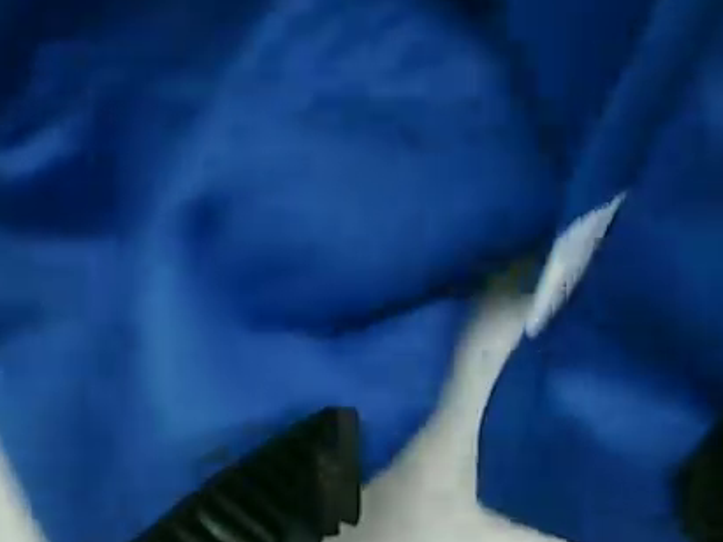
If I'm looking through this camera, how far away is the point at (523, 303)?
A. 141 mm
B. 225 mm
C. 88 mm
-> A
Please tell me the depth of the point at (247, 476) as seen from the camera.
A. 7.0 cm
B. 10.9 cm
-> B
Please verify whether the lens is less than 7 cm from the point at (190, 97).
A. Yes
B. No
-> B
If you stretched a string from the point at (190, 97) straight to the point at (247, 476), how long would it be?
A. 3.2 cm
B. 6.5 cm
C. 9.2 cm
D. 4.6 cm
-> B
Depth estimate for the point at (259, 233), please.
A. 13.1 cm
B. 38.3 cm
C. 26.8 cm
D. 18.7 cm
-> A
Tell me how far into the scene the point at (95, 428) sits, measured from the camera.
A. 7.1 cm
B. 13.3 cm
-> B
